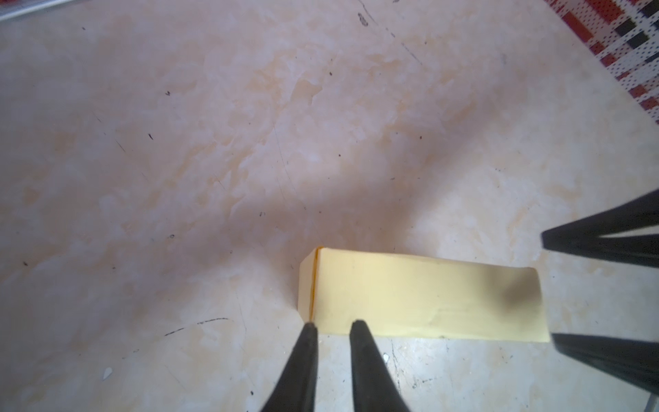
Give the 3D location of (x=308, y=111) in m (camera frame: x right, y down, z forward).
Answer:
(-0.030, -0.099, 0.267)

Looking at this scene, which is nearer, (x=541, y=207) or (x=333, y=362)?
(x=333, y=362)

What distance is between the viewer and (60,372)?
0.552ft

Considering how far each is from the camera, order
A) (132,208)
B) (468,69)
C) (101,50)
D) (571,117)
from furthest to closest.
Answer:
(571,117), (468,69), (101,50), (132,208)

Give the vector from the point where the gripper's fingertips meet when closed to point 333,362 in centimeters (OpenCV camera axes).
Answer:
(0.0, 8.1, 11.3)

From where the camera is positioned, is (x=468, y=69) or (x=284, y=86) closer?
(x=284, y=86)

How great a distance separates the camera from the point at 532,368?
24.4 cm

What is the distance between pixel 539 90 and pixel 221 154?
1.546 ft

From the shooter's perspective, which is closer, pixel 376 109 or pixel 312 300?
pixel 312 300

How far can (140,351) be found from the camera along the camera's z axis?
7.12 inches

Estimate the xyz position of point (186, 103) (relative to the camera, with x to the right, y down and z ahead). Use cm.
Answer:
(-15.3, -9.6, 24.0)

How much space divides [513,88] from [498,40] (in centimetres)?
8.7

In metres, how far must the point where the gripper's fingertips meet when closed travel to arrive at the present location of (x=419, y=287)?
0.06

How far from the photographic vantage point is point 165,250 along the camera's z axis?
202 millimetres

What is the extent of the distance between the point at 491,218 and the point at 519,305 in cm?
16.5

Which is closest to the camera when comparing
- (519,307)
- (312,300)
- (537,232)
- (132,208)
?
(312,300)

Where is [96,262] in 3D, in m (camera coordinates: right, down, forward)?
(-0.194, 0.045, 0.189)

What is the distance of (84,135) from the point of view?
0.21 meters

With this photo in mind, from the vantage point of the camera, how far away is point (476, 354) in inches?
9.27

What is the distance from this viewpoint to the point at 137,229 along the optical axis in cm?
20.2

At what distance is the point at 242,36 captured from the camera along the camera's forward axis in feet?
0.90

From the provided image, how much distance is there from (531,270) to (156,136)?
327 mm

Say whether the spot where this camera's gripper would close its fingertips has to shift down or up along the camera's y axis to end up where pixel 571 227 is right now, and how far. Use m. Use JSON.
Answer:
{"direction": "up", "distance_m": 0.038}

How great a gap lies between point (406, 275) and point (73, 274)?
255 mm

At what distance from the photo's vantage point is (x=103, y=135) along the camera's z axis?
21.5 cm

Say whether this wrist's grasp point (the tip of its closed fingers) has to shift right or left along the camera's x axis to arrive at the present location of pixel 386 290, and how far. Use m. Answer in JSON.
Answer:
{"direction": "right", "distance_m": 0.030}

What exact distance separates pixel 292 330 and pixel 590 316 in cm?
35.1
